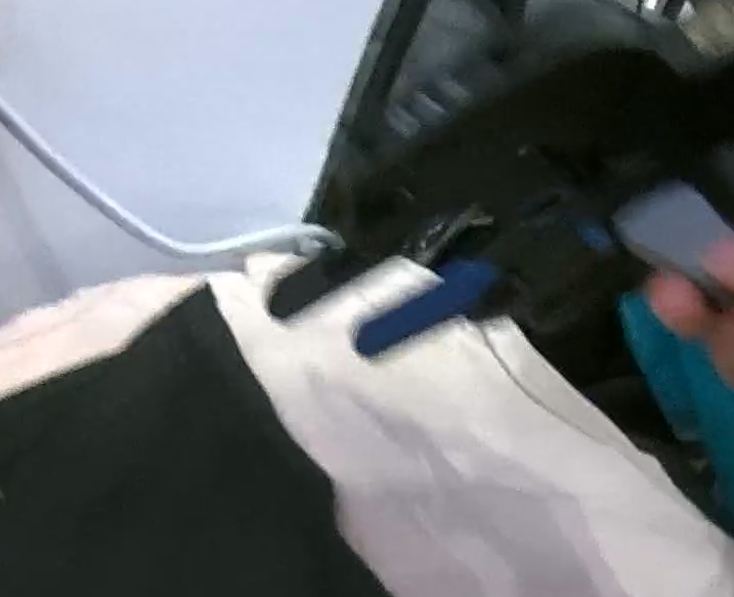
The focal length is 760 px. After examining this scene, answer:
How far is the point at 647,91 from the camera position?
0.178 metres

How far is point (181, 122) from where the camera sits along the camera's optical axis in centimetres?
35.2

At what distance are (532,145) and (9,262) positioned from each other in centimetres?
24.5

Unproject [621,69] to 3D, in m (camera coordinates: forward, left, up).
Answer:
(0.172, -0.060, 0.059)

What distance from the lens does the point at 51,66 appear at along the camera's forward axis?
0.305 metres

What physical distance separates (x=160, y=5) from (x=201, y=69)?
38 millimetres

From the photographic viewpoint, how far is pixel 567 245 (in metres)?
0.238

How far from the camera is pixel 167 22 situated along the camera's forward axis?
330mm

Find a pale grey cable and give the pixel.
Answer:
(58,173)

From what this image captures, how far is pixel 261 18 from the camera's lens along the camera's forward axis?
342 millimetres

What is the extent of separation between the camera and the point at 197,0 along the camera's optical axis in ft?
1.082

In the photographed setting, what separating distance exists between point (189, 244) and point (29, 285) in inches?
3.15

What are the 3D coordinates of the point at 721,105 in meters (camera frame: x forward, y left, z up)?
(0.180, -0.090, 0.055)

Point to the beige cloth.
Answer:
(519, 485)

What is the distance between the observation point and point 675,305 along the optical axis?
0.608ft

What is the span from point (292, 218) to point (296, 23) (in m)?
0.100
